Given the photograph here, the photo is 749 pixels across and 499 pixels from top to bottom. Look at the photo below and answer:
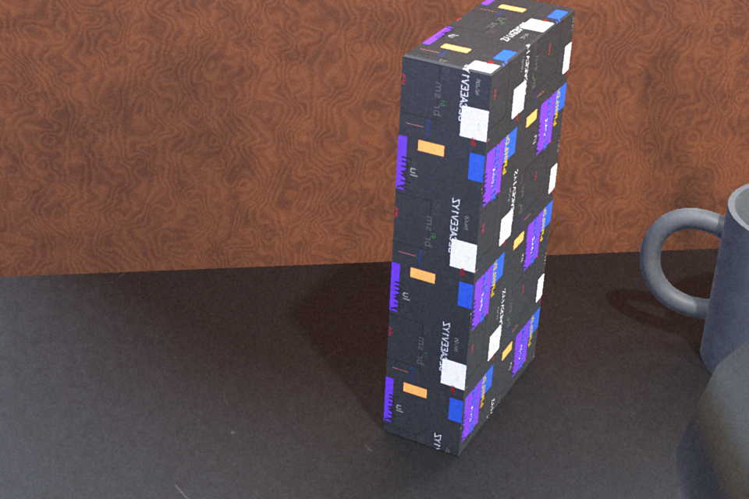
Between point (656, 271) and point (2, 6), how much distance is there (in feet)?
1.225

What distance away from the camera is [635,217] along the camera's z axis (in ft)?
2.732

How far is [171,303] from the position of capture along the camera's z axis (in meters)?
0.663

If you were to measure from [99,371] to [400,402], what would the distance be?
0.479 ft

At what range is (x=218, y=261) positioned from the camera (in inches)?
31.63

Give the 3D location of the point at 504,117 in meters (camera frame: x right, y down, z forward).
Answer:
(0.050, -0.051, 0.502)

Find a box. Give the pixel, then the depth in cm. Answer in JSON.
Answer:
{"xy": [472, 215], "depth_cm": 50.7}

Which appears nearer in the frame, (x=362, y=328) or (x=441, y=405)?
(x=441, y=405)

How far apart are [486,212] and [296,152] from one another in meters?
0.282

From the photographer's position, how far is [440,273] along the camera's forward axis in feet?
1.724

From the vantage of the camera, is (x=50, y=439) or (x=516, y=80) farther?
(x=50, y=439)

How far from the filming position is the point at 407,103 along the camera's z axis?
49.9 cm

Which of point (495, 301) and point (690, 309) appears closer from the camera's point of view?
point (495, 301)

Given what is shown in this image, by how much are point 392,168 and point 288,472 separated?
0.284 m

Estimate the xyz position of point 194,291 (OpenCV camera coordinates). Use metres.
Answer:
(-0.093, 0.022, 0.674)

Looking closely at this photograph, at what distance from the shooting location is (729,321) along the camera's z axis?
0.606m

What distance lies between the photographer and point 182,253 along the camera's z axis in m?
0.797

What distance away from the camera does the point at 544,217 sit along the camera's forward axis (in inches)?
23.09
